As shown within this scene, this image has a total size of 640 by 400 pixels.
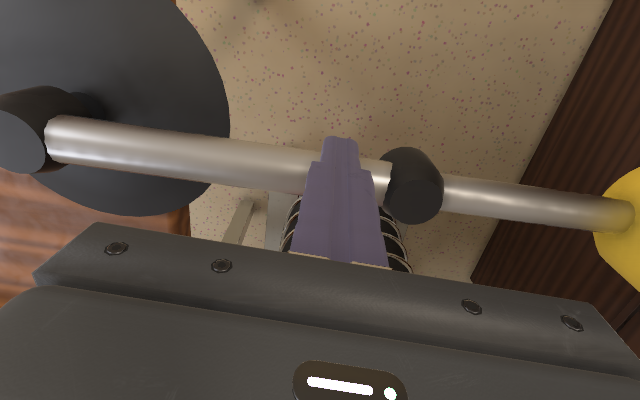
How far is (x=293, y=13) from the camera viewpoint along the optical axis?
0.948 meters

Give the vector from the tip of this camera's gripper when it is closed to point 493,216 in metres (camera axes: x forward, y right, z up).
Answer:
(0.029, 0.116, -0.041)

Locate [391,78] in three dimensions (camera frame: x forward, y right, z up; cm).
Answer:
(103.3, 23.2, 39.4)

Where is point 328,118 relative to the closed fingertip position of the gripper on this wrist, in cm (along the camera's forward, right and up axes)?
(89.6, 1.8, 25.3)

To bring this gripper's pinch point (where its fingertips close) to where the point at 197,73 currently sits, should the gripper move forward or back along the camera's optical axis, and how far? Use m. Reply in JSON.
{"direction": "forward", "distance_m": 0.061}

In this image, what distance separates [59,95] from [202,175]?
0.119 metres

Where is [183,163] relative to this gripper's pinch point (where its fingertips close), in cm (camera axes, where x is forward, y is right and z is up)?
(0.7, -10.3, -0.5)

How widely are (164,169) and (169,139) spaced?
20mm

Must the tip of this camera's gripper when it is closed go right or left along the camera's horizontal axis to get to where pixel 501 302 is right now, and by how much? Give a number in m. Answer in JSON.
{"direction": "right", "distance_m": 0.032}

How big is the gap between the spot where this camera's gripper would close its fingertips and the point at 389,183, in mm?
42

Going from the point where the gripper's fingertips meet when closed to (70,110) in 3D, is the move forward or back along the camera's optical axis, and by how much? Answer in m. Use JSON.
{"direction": "forward", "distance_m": 0.020}

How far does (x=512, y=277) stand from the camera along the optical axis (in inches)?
46.12

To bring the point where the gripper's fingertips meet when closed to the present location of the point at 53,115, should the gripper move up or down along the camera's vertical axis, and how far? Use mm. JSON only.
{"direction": "up", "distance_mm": 27}

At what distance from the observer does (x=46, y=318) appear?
0.055m

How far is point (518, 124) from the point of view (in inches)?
43.30

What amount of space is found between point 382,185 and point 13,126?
24.0 centimetres

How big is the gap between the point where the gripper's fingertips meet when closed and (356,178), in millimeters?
60

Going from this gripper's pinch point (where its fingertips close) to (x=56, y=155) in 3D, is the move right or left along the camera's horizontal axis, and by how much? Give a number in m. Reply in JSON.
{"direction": "left", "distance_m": 0.188}

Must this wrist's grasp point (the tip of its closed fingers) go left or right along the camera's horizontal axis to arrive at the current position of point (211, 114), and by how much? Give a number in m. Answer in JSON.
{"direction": "left", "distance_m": 0.109}

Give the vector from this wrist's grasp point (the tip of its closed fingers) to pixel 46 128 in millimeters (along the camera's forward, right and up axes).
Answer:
(1, -190, 17)
